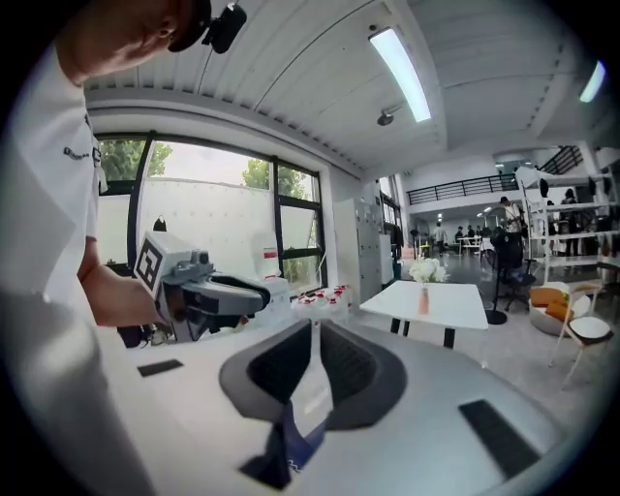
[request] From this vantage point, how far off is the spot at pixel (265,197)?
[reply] The camera is 1.962 meters from the spot at pixel (265,197).
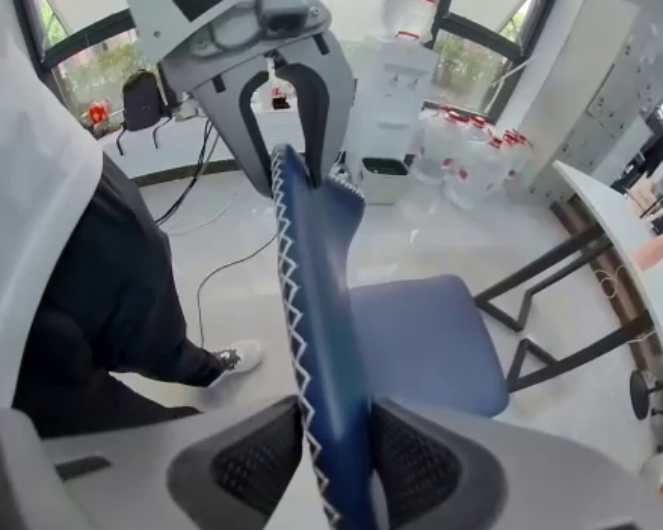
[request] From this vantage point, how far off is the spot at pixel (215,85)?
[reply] The camera is 0.118 meters from the spot at pixel (215,85).
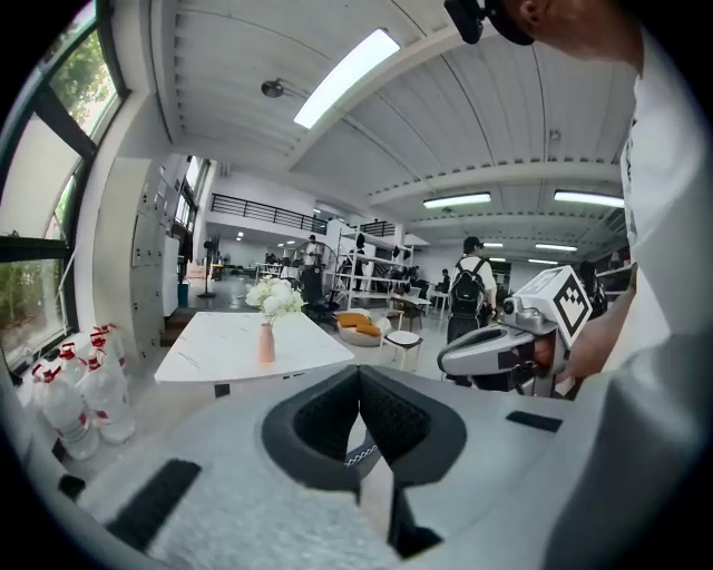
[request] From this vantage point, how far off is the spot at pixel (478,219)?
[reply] The camera is 3.317 meters from the spot at pixel (478,219).
